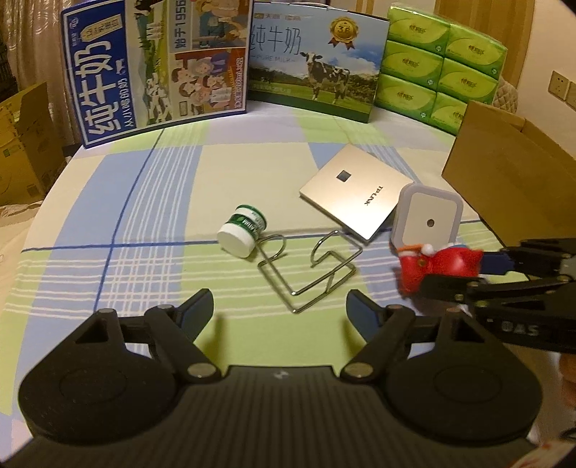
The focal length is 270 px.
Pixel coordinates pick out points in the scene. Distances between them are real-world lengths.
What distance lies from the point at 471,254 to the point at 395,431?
0.165m

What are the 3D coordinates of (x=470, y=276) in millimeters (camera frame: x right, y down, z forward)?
(133, 34, 152)

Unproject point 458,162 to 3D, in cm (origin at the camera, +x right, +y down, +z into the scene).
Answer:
(24.6, -9.0, 30.4)

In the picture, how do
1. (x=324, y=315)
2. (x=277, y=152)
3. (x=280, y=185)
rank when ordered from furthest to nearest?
(x=277, y=152), (x=280, y=185), (x=324, y=315)

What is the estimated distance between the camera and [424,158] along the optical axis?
376 millimetres

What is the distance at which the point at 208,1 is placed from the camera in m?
0.260

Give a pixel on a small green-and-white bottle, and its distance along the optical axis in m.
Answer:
(243, 230), 0.202 m

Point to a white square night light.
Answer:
(427, 218)

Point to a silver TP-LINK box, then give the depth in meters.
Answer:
(355, 196), 0.253 meters

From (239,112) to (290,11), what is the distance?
0.662 feet

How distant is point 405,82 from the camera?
46.1 centimetres

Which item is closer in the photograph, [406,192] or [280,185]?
[406,192]

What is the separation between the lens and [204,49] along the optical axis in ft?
1.026

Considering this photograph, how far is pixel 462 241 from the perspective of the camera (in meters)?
0.251

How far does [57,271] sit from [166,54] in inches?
12.04

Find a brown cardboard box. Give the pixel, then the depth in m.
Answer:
(504, 173), 0.231 m

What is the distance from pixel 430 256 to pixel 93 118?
1.439 ft

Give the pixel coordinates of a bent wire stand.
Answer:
(306, 270)

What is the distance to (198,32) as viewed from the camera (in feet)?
0.953

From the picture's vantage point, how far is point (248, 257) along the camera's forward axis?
21.7 centimetres

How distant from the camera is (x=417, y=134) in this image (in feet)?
1.459

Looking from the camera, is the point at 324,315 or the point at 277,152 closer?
the point at 324,315
